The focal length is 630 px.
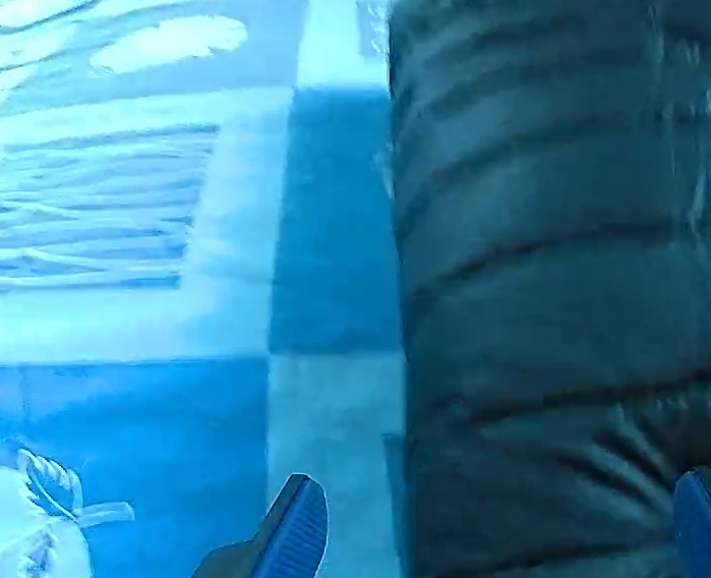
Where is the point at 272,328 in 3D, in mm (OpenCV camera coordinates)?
(-35, 16, 259)

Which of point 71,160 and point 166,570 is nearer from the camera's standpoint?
point 166,570

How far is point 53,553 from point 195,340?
10.6cm

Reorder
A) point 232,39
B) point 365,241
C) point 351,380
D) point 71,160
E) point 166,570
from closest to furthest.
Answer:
1. point 166,570
2. point 351,380
3. point 365,241
4. point 71,160
5. point 232,39

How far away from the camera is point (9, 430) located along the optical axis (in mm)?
226

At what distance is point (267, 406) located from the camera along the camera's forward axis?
231 millimetres

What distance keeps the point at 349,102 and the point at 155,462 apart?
26.0cm

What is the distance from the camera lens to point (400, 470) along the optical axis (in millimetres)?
209

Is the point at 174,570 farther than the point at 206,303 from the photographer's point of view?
No

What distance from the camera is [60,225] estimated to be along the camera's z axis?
31.4cm

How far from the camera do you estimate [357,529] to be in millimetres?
193

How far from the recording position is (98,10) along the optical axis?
57.7 cm

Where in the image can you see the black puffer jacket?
(678, 297)

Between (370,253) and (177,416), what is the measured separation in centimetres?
11.5

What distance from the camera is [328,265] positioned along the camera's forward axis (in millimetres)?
284

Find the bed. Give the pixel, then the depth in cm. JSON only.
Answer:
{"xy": [89, 216], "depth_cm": 31.9}

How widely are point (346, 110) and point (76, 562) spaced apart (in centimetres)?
29.5

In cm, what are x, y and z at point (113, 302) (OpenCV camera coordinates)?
(-11.3, 0.5, 27.4)

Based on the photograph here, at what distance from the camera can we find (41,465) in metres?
0.215
